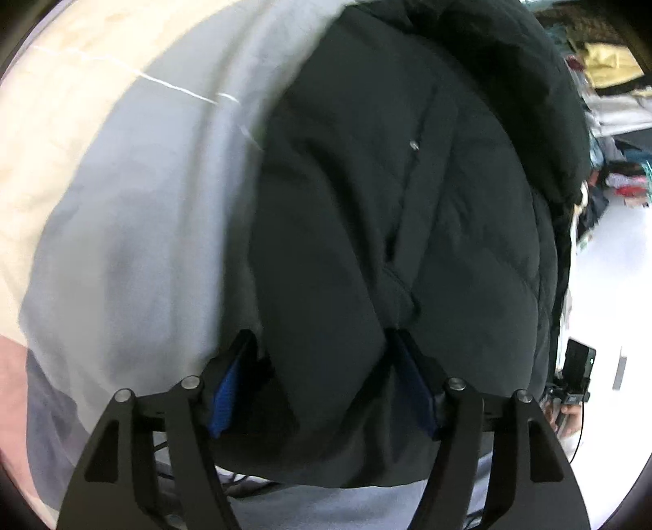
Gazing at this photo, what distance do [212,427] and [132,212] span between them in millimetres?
122

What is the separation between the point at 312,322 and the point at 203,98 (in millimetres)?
150

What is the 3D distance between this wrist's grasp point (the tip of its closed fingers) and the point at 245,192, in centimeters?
8.9

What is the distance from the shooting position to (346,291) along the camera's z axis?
100mm

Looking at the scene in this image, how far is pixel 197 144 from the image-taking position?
12.3 cm

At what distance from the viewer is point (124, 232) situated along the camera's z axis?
0.359ft

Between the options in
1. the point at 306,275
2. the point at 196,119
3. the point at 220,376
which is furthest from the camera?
the point at 196,119

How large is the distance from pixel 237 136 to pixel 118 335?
0.135 m

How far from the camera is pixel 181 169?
121mm

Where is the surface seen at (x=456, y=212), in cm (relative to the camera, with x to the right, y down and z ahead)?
(10.1, -4.2, 16.8)

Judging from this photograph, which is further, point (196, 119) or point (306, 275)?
point (196, 119)

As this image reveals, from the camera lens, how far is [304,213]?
10.1cm

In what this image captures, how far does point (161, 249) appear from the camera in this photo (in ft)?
0.388

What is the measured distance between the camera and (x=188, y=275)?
120 mm

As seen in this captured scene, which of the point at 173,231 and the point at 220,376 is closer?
the point at 220,376

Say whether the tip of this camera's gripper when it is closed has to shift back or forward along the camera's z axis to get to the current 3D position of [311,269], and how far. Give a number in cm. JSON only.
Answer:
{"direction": "back", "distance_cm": 3.2}

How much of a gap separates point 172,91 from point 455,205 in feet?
0.712

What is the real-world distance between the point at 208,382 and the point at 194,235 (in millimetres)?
83

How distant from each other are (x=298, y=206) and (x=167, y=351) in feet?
0.342

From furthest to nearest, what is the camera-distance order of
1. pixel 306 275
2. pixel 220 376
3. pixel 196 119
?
pixel 196 119
pixel 306 275
pixel 220 376

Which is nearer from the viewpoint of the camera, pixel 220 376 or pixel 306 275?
pixel 220 376

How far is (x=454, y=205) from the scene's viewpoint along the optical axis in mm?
168

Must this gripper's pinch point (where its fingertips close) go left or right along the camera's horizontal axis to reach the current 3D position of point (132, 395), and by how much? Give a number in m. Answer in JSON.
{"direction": "left", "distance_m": 0.065}

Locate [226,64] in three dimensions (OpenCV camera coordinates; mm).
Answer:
(-67, -141, 121)

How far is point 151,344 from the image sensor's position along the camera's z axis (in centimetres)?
11.0

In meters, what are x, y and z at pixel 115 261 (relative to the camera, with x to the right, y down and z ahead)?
(-0.118, -0.004, 0.106)

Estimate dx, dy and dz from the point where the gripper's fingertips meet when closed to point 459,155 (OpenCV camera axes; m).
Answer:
(0.115, -0.130, 0.042)
